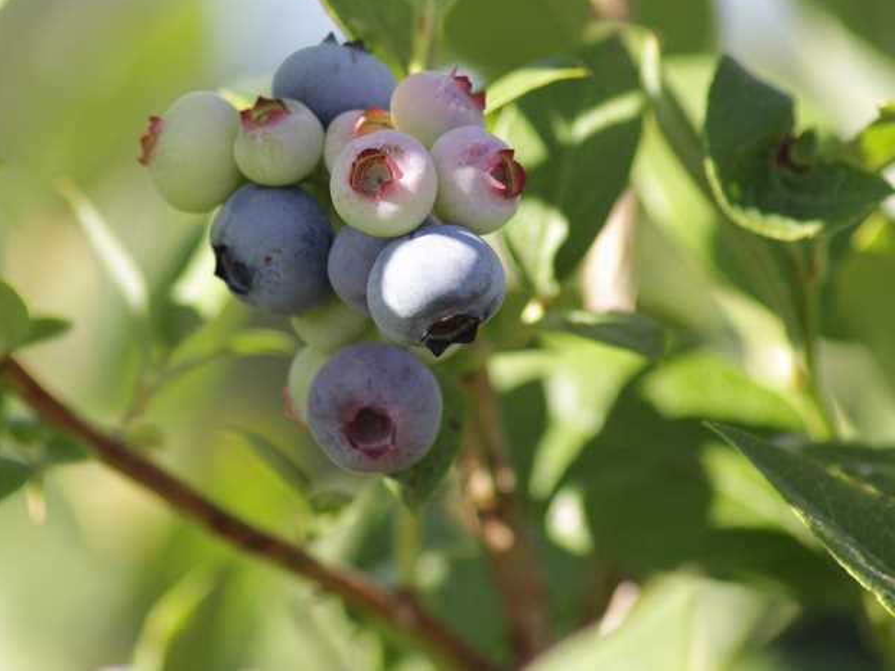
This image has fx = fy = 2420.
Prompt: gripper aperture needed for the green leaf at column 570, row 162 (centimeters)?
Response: Just about 1.8 cm.

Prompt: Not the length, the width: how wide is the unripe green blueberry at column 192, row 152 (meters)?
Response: roughly 0.013 m

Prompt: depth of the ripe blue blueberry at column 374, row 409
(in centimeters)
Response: It's 25.6 cm away.

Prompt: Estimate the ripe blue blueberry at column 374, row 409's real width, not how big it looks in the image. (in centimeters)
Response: It measures about 1.4 cm.

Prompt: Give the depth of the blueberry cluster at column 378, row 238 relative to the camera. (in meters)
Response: Somewhere near 0.257 m.

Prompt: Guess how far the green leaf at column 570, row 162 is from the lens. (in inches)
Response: Depth: 12.5 in.

